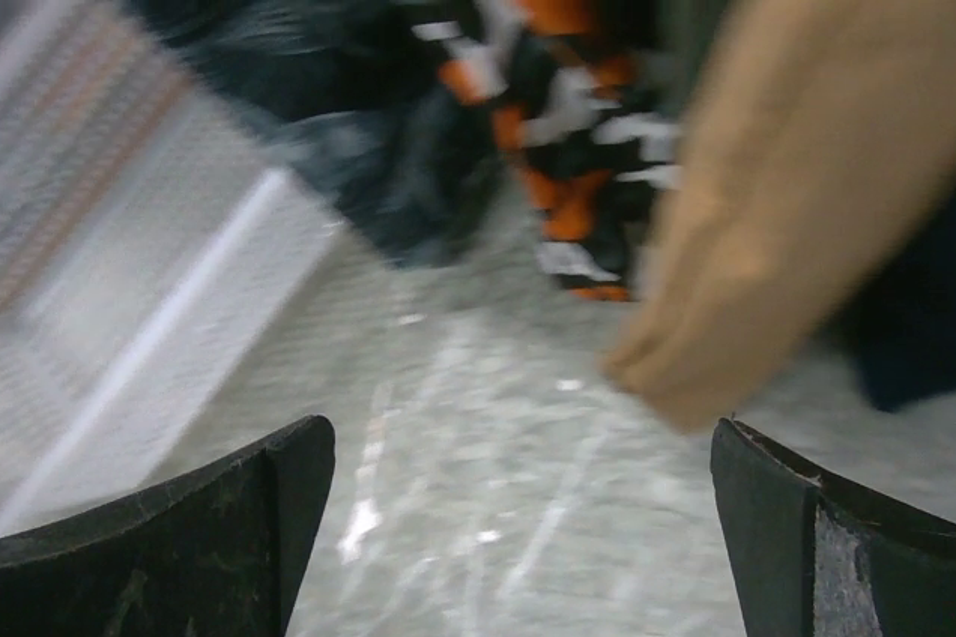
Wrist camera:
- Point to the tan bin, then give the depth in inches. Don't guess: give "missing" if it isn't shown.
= missing
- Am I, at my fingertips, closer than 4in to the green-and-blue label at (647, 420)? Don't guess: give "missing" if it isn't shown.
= missing
